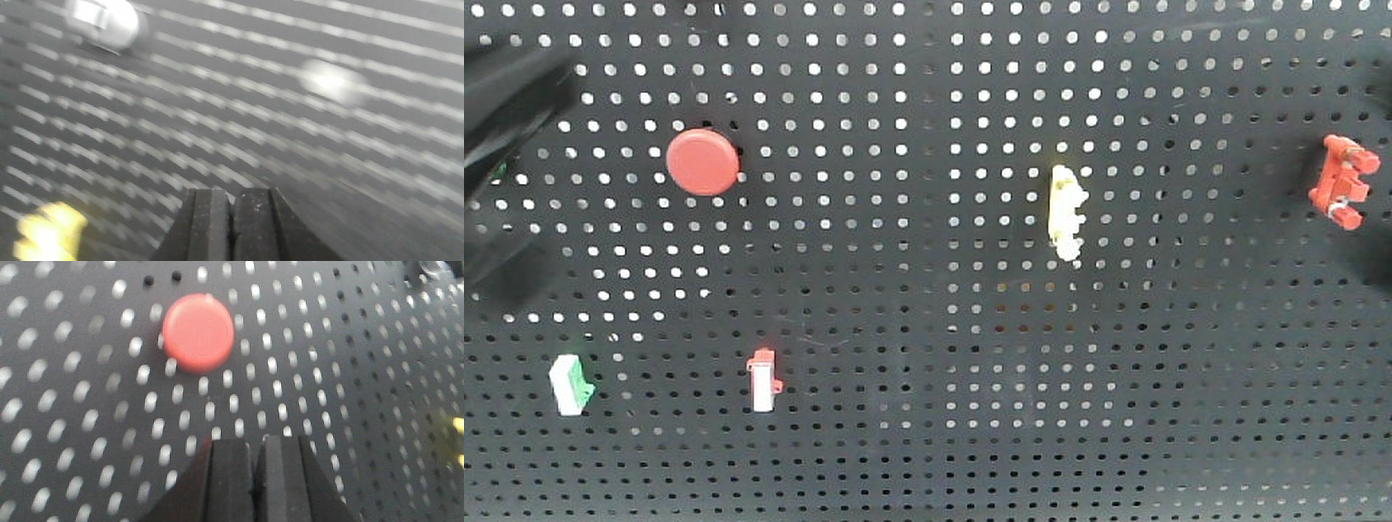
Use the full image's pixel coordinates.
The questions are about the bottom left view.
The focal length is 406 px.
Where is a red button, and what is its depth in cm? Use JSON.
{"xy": [198, 334], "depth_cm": 22.4}
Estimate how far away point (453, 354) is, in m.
0.349
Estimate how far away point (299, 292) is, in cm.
27.3
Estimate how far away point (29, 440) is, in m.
0.205
